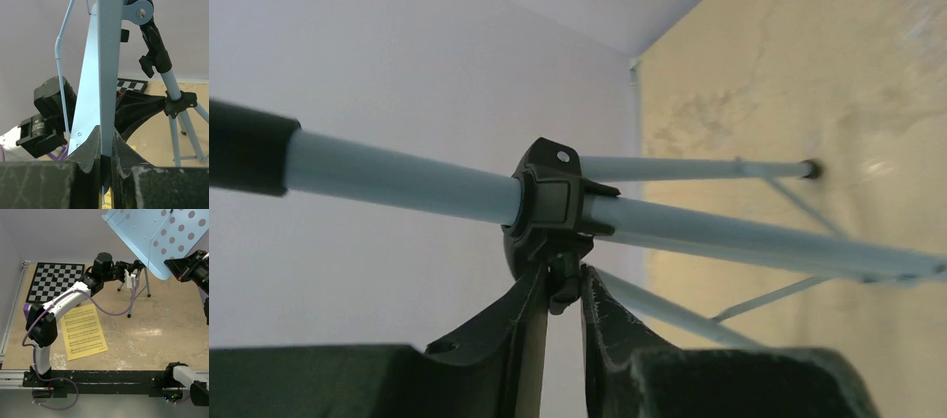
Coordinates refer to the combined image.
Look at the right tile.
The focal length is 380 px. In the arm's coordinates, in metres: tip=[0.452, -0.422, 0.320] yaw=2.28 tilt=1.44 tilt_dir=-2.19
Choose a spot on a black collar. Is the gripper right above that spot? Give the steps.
Black collar: pixel (550, 200)
Where the gripper would land: (910, 328)
Gap right in the picture ≈ 0.024 m, after correcting for the viewing angle (in raw pixels, the point is left of the landing spot)
Gap up in the picture ≈ 0.017 m
Picture right, in the arm's axes = (cos(yaw), sin(yaw)) = (cos(2.28), sin(2.28)) = (-0.651, 0.759)
Picture up, in the arm's axes = (-sin(yaw), cos(yaw)) = (-0.759, -0.651)
Move = gap right × picture right + gap up × picture up = 0.024 × (-0.651, 0.759) + 0.017 × (-0.759, -0.651) = (-0.029, 0.007) m
Target = tip + move = (0.452, -0.422) + (-0.029, 0.007) = (0.423, -0.415) m
Length of the move = √((-0.029)² + 0.007²) = 0.030 m
Lined up (within 0.02 m)? 0.030 ≥ 0.02, so no
